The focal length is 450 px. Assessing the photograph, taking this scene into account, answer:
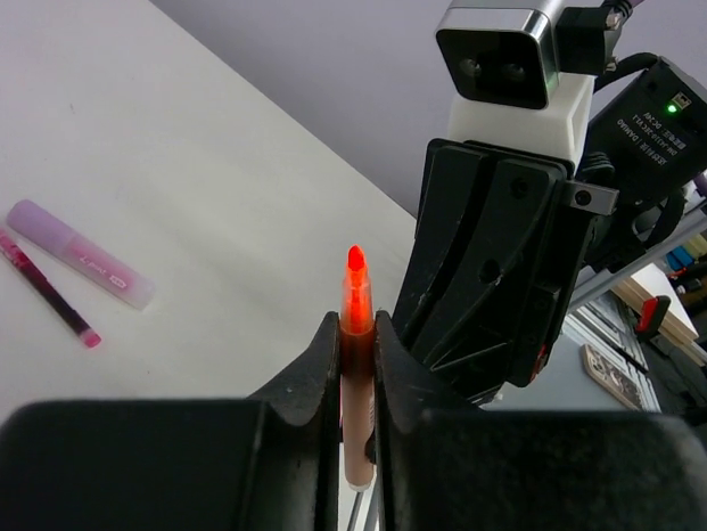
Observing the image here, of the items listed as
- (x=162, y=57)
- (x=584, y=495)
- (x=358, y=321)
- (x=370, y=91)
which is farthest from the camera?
(x=370, y=91)

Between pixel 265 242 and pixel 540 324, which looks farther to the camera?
pixel 265 242

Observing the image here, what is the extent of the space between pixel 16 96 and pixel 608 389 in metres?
0.90

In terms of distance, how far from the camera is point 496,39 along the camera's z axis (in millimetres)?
157

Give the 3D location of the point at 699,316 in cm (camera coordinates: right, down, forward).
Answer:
(294.7, 43.2, 370.2)

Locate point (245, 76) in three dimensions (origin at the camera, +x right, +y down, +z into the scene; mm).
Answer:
(-180, -314, 744)

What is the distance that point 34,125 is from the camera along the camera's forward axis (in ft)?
1.33

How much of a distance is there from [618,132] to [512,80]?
0.251ft

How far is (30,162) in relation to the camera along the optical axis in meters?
0.38

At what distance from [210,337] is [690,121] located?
0.35 metres

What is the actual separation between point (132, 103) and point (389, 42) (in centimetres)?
37.4

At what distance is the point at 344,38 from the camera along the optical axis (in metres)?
0.67

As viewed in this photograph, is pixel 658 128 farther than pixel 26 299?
No

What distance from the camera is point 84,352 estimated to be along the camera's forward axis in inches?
12.38

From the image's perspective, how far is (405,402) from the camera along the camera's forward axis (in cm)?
7.7

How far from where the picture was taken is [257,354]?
398mm

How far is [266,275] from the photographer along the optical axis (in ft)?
1.52

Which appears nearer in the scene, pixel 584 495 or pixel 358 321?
pixel 584 495

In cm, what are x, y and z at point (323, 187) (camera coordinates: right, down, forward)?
(-4.1, -10.9, 62.8)

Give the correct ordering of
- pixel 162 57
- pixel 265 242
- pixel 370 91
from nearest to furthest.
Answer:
1. pixel 265 242
2. pixel 162 57
3. pixel 370 91

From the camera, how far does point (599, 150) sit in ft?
0.71

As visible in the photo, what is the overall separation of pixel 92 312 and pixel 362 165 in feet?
1.75

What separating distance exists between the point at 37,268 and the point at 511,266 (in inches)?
12.94
